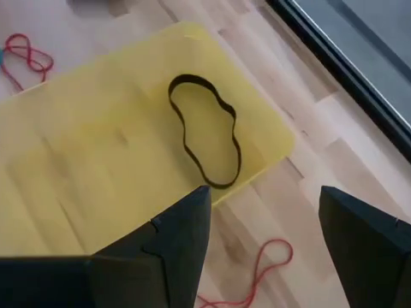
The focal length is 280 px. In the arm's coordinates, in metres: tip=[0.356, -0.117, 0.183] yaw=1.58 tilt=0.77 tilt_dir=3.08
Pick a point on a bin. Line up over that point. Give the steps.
Bin: at (83, 163)
Spot straight below the gripper: (242, 246)
Gap right in the image ≈ -0.172 m
Gap up in the image ≈ 0.081 m
Image right, in the arm's axes = (cos(yaw), sin(yaw)) = (cos(1.58), sin(1.58)) = (-0.009, 1.000)
Image up, in the arm's axes = (-sin(yaw), cos(yaw)) = (-1.000, -0.009)
Move = gap right × image right + gap up × image up = -0.172 × (-0.009, 1.000) + 0.081 × (-1.000, -0.009) = (-0.079, -0.173) m
Goal = tip + move = (0.356, -0.117) + (-0.079, -0.173) = (0.277, -0.290) m
Distance to move = √((-0.079)² + (-0.173)²) = 0.190 m
Lined up before the move (within 0.02 m)? 0.190 ≥ 0.02, so no
